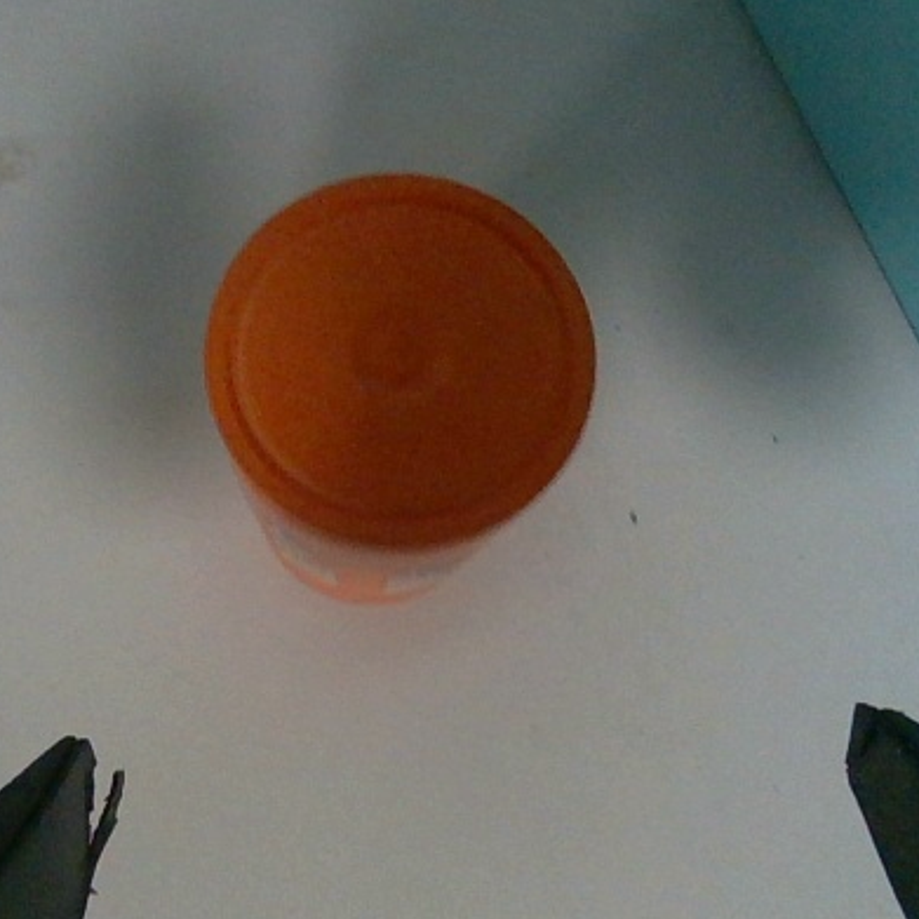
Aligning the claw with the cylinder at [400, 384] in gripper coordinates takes 0.3 cm left and 3.0 cm up.
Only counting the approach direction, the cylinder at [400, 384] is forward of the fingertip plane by 2.8 cm.
